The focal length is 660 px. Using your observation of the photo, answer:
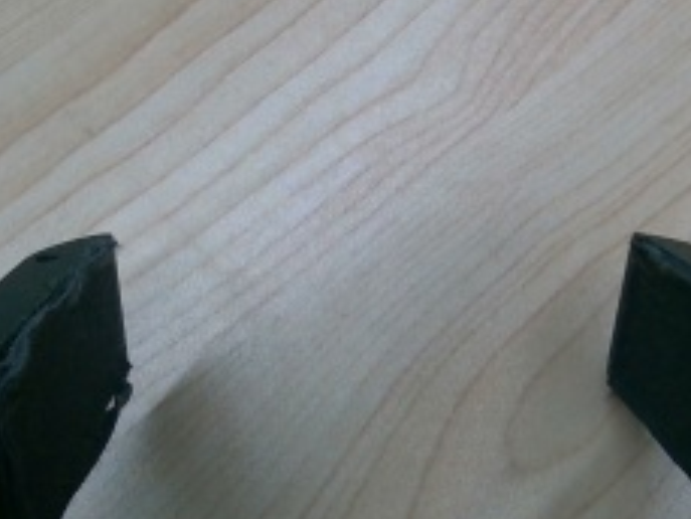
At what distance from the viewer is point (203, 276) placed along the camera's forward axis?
11.6 centimetres

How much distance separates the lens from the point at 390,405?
0.339 feet

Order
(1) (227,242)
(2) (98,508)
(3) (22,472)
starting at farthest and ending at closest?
(1) (227,242), (2) (98,508), (3) (22,472)

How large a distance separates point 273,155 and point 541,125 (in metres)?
0.051

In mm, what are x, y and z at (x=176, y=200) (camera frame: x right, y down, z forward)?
(-32, -11, 124)

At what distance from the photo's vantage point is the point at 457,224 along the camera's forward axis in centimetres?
11.8

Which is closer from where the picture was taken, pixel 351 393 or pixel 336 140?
pixel 351 393

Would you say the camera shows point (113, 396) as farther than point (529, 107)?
No

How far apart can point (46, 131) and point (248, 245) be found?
5.2 cm

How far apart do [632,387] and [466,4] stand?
88 mm

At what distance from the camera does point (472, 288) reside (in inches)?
4.40

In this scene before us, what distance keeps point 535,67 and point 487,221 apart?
37 mm

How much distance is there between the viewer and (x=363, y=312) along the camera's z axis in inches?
4.37

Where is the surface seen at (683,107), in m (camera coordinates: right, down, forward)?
(0.063, -0.029, 0.126)

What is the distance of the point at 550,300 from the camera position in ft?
0.360

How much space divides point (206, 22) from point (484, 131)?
66 mm

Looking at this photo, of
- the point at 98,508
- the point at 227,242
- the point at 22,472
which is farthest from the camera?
the point at 227,242

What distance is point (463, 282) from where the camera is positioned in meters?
0.112

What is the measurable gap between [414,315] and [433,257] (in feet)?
0.037

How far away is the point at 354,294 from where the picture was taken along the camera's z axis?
113mm

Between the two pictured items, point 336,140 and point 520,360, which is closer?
point 520,360

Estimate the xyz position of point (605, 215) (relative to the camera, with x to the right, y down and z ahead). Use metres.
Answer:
(0.045, -0.008, 0.116)

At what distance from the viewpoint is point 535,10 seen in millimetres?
140
